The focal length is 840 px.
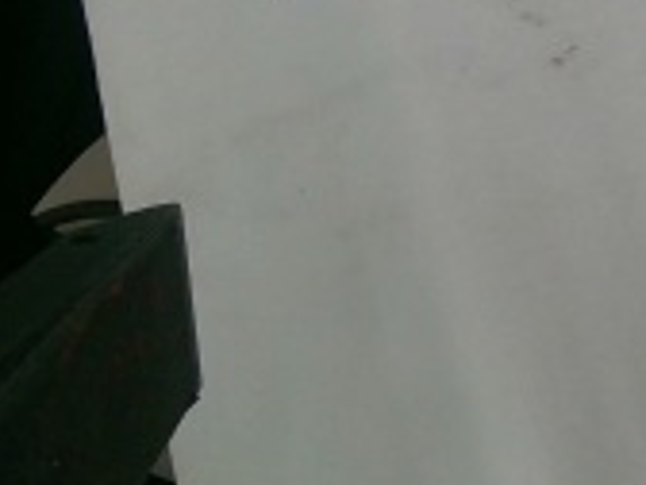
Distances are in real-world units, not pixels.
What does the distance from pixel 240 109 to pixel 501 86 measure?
7.0 cm

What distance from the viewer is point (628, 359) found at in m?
0.19

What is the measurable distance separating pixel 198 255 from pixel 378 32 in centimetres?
7.5

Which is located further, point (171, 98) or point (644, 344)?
point (171, 98)

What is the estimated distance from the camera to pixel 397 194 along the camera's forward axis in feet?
0.70

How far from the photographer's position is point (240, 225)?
226 millimetres

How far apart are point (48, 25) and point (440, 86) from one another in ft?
0.69

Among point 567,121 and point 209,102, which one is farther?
point 209,102

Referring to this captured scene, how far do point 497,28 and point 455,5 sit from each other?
0.01 metres

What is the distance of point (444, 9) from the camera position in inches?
8.42

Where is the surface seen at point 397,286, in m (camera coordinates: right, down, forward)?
(0.019, 0.011, 0.211)

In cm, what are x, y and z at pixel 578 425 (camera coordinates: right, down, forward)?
(6.1, 4.4, 19.5)

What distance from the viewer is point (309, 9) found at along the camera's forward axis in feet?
0.74

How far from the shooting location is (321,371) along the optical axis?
0.708ft

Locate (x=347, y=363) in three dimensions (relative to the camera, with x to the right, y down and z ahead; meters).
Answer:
(0.007, 0.030, 0.214)

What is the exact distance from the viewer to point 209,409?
224mm

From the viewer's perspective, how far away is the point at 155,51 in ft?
0.78

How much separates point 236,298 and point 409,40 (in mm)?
80

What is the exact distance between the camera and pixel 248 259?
224mm
